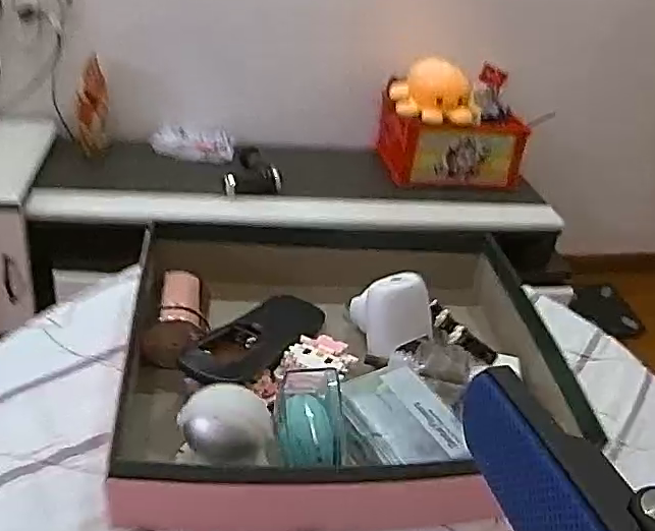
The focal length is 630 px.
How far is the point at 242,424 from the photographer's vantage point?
12.45 inches

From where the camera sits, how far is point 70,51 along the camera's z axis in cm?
132.1

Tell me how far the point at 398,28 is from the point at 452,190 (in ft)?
1.357

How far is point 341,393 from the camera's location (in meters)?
0.379

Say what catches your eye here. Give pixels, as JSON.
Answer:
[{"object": "clear case", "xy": [308, 417]}]

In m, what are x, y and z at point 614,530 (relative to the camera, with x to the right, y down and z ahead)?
(0.042, 0.037, 0.076)

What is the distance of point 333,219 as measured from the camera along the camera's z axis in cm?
127.3

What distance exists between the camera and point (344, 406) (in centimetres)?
37.2

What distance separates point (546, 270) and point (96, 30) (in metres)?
1.205

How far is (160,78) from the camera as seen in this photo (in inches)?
55.37

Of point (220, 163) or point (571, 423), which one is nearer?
point (571, 423)

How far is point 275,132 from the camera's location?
5.069 feet

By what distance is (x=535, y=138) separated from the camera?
5.598ft

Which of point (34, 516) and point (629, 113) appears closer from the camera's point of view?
point (34, 516)

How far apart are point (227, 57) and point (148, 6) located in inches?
8.87

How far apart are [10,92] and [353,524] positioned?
1386 mm

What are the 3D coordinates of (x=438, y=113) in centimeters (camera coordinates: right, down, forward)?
(25.6, -33.2, 136.6)

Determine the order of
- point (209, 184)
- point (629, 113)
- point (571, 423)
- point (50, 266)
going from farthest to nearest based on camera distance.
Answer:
point (629, 113), point (209, 184), point (50, 266), point (571, 423)
